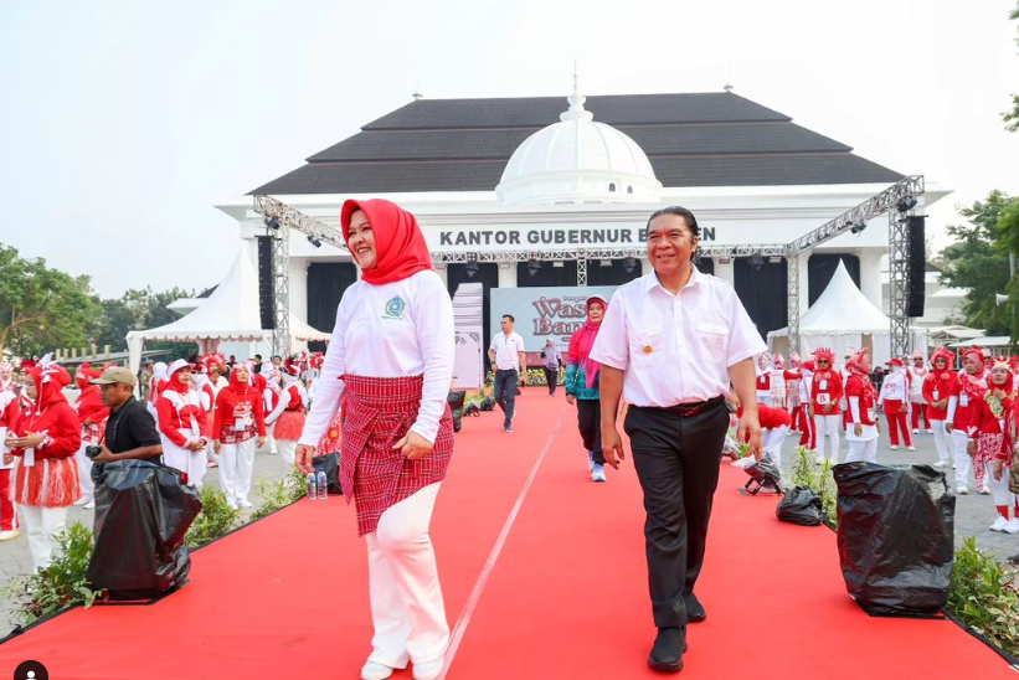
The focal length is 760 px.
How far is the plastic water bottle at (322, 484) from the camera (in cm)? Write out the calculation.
Edges: (321, 469), (322, 499)
Physical span ~ 27.5 cm
Span in pixels = sqrt((322 - 321)**2 + (499 - 469)**2) = 30 px
Distance from the camera = focal length * physical span / span in pixels = 760 * 27.5 / 30 = 696.7 cm
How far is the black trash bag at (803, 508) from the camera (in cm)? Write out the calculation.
Edges: (775, 513), (825, 513)
Physical span ~ 36.3 cm
Span in pixels = 825 - 775 = 50 px
Distance from the camera = focal length * physical span / span in pixels = 760 * 36.3 / 50 = 551.8 cm
